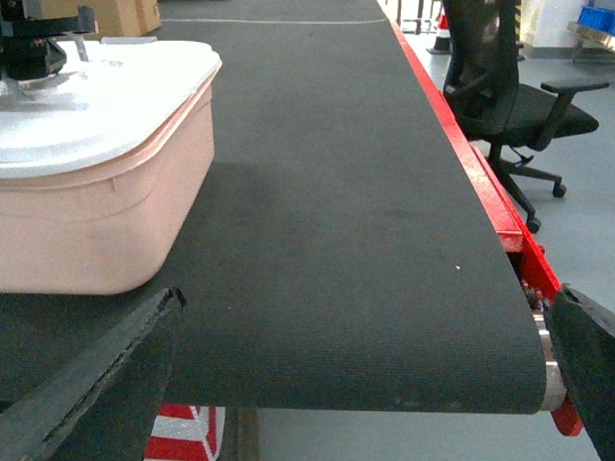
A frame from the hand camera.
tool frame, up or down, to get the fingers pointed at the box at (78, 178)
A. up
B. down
B. down
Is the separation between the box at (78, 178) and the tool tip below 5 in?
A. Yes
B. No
B. No
